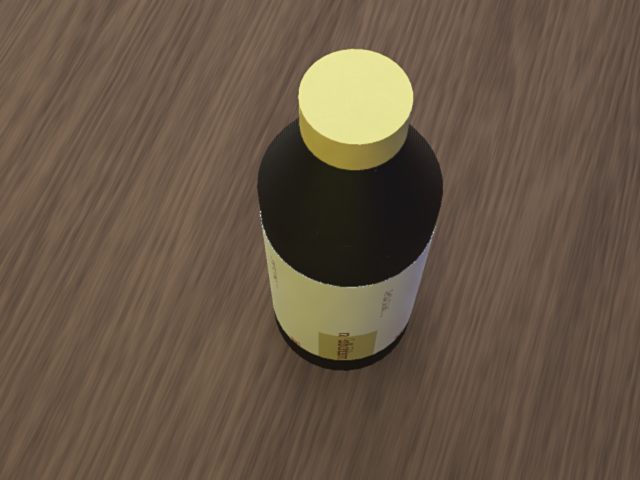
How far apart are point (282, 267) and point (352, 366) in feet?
0.28

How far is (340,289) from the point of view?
26.7 cm

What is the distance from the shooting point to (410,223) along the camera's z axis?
0.25 metres

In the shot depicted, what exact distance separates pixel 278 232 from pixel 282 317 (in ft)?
0.26

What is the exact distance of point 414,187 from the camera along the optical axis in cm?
24.5

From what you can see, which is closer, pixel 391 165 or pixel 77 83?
pixel 391 165

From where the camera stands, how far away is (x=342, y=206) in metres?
0.24

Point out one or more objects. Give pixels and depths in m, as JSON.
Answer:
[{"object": "bottle", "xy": [348, 212], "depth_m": 0.239}]

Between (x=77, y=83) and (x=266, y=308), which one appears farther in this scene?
(x=77, y=83)

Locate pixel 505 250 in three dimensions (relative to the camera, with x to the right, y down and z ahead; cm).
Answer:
(8.1, 0.5, 37.1)

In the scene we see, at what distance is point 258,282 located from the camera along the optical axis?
36.4 cm

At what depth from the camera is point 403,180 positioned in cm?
24.0

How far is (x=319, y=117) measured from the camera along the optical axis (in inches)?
8.59

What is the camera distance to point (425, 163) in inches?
9.89

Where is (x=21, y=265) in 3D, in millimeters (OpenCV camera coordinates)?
(-130, 11, 368)

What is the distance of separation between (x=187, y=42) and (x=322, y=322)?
0.19 m

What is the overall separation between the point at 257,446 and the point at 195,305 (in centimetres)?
6.6

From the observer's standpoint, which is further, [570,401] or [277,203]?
[570,401]
